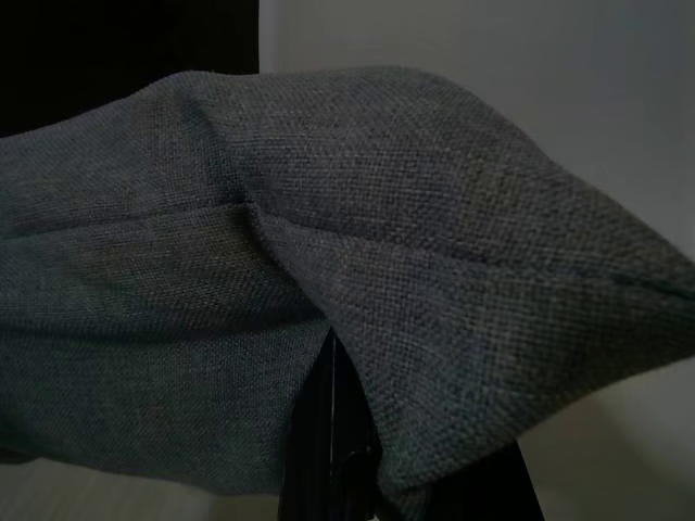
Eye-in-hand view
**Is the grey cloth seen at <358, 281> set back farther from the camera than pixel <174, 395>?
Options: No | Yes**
No

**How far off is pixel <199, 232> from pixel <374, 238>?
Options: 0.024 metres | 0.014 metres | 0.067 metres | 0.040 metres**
0.040 metres

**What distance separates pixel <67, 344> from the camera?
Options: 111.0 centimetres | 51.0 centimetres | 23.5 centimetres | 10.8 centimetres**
10.8 centimetres

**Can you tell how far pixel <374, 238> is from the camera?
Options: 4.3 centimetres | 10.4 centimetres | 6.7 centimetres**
6.7 centimetres

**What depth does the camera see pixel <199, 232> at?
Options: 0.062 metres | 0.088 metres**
0.088 metres

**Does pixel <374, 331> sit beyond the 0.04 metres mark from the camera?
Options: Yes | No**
Yes

